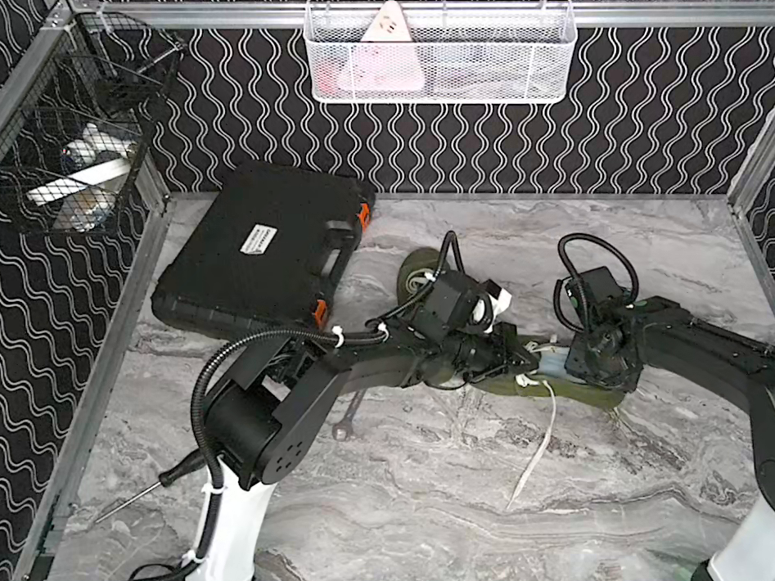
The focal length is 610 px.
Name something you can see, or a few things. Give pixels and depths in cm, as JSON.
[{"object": "white wire basket", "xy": [361, 50], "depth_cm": 91.1}, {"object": "white items in black basket", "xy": [92, 168], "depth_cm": 76.1}, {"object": "black wire basket", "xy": [64, 150], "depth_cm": 85.5}, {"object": "black tool case", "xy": [259, 222], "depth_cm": 108.9}, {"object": "pink triangle card", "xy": [385, 59], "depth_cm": 88.1}]
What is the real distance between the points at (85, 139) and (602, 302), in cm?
76.9
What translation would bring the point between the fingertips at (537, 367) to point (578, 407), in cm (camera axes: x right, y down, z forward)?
7.1, 7.0, 3.7
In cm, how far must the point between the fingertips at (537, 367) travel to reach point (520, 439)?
11.2
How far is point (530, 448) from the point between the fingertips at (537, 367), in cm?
12.0
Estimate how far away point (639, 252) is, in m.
1.158
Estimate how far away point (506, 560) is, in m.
0.811
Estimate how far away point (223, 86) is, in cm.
107.5
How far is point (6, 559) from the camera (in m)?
0.834
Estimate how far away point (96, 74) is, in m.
0.982
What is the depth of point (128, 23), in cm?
93.7
